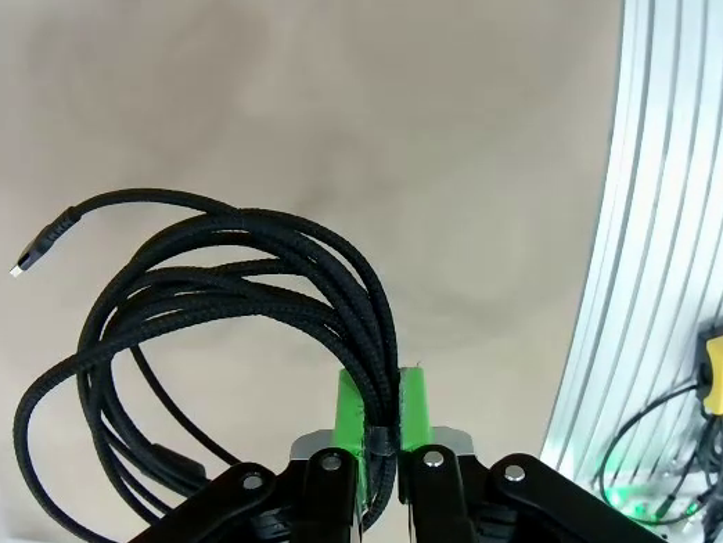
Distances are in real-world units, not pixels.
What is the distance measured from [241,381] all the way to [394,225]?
5.29 inches

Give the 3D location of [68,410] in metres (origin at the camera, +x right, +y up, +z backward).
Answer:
(-0.213, -0.100, -0.312)

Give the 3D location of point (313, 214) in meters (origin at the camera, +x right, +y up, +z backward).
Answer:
(-0.024, 0.029, -0.254)

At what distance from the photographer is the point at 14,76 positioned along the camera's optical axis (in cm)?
22.0

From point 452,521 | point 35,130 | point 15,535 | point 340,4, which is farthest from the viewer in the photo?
point 15,535

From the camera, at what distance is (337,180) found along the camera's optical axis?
9.75 inches

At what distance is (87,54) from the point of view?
0.218m

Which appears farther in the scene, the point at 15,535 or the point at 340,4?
the point at 15,535

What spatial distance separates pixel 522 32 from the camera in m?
0.216

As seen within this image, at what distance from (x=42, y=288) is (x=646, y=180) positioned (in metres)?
0.480

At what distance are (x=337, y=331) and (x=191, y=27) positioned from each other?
0.174 m

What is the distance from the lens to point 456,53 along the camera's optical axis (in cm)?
22.2

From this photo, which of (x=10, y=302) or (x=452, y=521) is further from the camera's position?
(x=10, y=302)

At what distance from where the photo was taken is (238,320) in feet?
0.919

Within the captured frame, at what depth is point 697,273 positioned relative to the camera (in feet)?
1.409

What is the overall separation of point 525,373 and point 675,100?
0.930 feet

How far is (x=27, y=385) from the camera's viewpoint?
30.4cm
